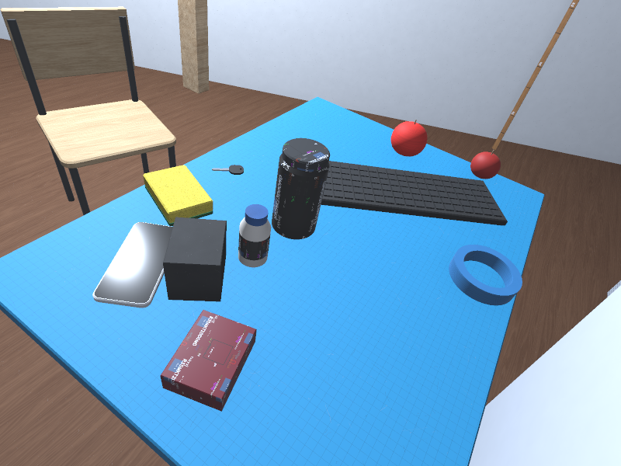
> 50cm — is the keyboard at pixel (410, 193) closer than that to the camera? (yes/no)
No
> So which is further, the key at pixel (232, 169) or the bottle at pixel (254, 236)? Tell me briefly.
It would be the key.
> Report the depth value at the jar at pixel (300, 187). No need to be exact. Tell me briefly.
Its depth is about 52cm.
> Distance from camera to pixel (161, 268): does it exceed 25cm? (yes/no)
Yes
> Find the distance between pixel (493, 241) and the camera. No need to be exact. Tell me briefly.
The camera is 68cm from pixel (493, 241).
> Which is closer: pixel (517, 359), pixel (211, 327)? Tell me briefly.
Pixel (211, 327), I think.
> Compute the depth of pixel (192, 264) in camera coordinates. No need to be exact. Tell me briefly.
It's roughly 44cm from the lens.
